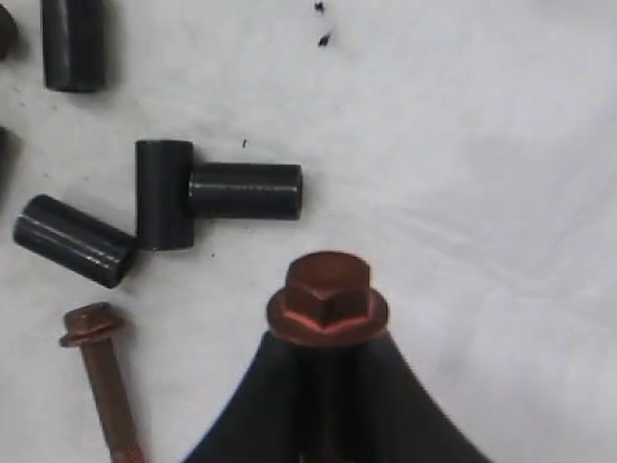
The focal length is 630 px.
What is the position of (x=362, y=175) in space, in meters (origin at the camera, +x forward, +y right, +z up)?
(0.209, 0.018, 0.018)

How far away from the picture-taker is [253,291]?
21.6 centimetres

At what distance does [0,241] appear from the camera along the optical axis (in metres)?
0.216

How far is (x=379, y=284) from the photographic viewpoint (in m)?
0.214

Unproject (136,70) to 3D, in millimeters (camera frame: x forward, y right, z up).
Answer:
(206, -56, 52)

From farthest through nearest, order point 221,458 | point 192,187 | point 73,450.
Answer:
point 73,450, point 192,187, point 221,458

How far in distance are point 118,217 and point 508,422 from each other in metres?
0.147

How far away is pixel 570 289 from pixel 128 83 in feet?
0.526

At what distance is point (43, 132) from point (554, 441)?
0.198 meters

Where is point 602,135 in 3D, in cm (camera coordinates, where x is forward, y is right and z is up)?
(20.4, 9.5, 3.1)

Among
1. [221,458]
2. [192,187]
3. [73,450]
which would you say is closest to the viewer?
[221,458]

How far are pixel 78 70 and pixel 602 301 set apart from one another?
18.2 centimetres

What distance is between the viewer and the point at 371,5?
0.199m

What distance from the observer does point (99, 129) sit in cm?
20.9

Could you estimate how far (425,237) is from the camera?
8.31 inches

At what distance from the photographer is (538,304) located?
0.699ft

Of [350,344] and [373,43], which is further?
[373,43]

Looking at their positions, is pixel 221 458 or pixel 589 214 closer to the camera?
pixel 221 458

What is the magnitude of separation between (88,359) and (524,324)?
0.466 feet

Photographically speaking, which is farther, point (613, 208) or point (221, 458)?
point (613, 208)

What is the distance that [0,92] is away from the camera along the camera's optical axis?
0.684 ft

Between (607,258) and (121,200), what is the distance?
0.162 metres

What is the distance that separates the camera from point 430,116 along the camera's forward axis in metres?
0.205
